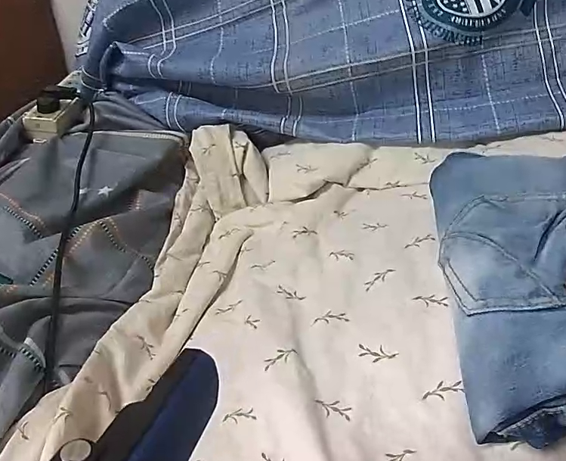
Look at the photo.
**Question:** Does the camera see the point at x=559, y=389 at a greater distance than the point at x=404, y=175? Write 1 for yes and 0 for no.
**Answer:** 0

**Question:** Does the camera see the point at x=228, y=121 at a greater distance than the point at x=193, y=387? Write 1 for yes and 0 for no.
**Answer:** 1

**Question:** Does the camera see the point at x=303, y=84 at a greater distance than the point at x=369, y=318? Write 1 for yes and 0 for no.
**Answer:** 1

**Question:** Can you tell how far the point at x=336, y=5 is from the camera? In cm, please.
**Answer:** 52.4

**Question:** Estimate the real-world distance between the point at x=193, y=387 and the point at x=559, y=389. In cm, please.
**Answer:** 15.3

